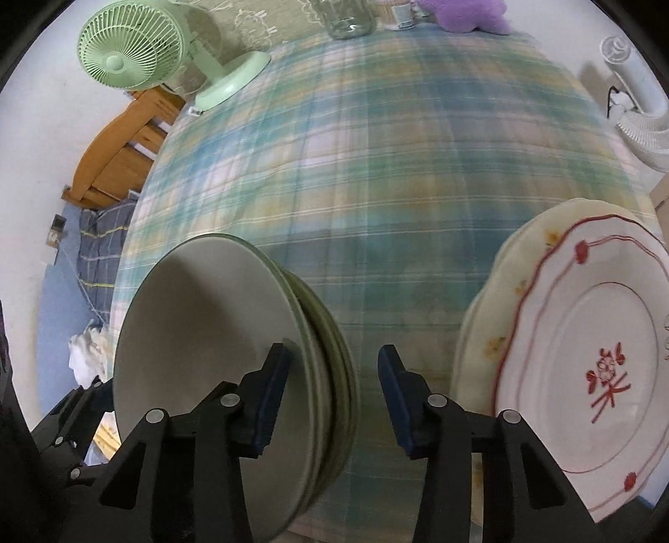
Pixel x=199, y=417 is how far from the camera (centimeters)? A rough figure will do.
6cm
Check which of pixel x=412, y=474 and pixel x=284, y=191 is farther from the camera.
Pixel x=284, y=191
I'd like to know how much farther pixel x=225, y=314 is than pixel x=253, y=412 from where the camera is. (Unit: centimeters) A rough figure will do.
5cm
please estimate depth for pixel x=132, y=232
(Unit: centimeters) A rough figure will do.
33cm
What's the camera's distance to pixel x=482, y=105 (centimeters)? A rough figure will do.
17cm
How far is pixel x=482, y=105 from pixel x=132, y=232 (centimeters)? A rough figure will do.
51cm
